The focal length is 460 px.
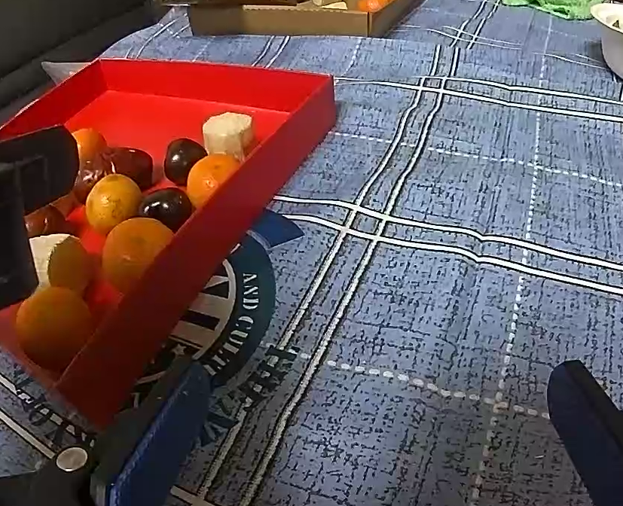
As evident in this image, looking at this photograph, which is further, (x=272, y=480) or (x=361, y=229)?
(x=361, y=229)

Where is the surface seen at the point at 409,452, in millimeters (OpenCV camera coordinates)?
(31, 68, 144)

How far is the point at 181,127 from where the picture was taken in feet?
1.030

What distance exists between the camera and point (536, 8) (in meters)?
0.466

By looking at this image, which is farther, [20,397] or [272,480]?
[20,397]

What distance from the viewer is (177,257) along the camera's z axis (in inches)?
7.36

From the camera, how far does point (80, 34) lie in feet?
3.295

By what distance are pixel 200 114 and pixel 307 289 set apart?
18.6 cm

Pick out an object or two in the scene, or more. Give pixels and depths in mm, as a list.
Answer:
- tray (234, 197): 216 mm

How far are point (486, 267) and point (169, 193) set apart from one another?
15.8 cm

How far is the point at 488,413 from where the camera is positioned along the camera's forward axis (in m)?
0.149

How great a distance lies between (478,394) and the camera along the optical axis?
0.155 m

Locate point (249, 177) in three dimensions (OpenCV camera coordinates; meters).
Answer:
(-0.031, -0.037, 0.223)

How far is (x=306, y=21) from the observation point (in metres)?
0.386

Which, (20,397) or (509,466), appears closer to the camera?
(509,466)

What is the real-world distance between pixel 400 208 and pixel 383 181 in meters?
0.021

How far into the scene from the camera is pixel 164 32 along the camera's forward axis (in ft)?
1.493

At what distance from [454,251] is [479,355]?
57 millimetres
